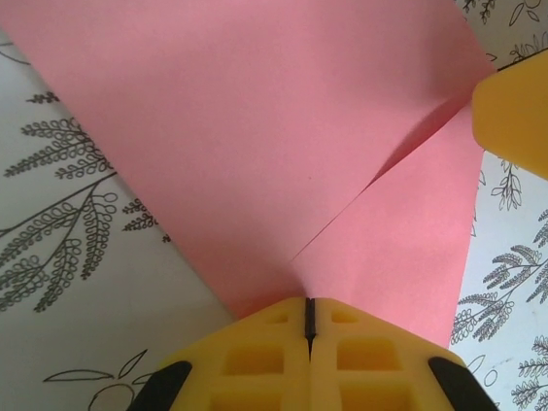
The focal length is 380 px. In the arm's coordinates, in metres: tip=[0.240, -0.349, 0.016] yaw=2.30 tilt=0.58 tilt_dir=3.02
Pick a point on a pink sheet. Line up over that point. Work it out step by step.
Pink sheet: pixel (261, 90)
Spot straight below the gripper: (306, 313)
Gap right in the picture: about -0.011 m
Gap up in the picture: about 0.055 m
Picture right, in the arm's axes = (cos(yaw), sin(yaw)) = (cos(2.30), sin(2.30)) = (-0.666, 0.746)
Picture up, in the arm's axes = (-sin(yaw), cos(yaw)) = (-0.746, -0.666)
Move = gap right * picture right + gap up * picture up = -0.011 * (-0.666, 0.746) + 0.055 * (-0.746, -0.666) = (-0.034, -0.045) m
New position = tip + move = (0.240, -0.349) + (-0.034, -0.045) = (0.206, -0.394) m
Distance to move = sqrt((-0.034)^2 + (-0.045)^2) = 0.056 m
Already lined up (within 0.02 m)? 0.056 >= 0.02, so no
